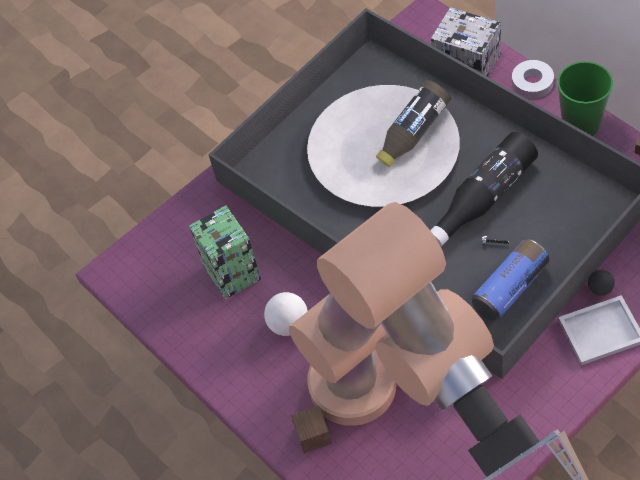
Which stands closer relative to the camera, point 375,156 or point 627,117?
point 375,156

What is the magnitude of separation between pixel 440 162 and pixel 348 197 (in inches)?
6.51

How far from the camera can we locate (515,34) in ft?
8.293

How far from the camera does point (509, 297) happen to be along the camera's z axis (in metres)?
1.855

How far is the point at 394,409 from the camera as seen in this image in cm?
182.5

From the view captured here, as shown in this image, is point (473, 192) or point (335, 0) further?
point (335, 0)

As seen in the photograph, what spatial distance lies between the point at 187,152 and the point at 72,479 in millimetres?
900

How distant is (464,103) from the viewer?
2.118 metres

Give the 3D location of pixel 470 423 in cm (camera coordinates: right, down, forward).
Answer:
(18.2, 22.2, 149.6)

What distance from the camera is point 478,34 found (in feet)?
6.866

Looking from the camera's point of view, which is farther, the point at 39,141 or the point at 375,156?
the point at 39,141

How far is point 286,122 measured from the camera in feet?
7.021

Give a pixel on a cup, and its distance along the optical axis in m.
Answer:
(584, 88), 2.042 m

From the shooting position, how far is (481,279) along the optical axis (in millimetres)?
1925

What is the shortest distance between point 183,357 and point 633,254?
717mm

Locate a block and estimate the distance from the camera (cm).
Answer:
(311, 429), 177.4 cm

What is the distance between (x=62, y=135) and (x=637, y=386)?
1589mm

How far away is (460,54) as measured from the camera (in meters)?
2.096

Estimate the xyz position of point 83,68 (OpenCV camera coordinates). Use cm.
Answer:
(-64.3, -46.6, 335.9)
